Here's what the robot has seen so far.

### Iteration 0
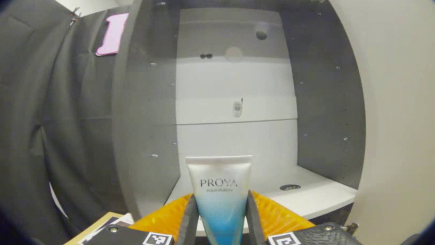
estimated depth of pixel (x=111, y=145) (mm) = 635

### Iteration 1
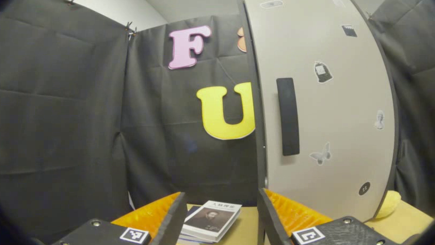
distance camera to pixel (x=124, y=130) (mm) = 283
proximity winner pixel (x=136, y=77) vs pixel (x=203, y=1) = pixel (x=136, y=77)
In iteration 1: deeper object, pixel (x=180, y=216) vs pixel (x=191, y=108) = pixel (x=191, y=108)
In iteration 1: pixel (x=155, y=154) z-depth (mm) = 274
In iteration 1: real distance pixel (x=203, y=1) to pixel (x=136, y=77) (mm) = 796
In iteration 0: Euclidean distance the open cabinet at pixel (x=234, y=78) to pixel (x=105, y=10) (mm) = 988
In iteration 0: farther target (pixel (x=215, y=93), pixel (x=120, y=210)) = pixel (x=120, y=210)
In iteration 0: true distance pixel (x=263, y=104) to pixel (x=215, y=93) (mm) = 131
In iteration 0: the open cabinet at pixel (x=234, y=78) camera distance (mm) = 426
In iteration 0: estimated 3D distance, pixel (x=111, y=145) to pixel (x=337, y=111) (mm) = 800
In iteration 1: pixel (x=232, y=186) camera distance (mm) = 253
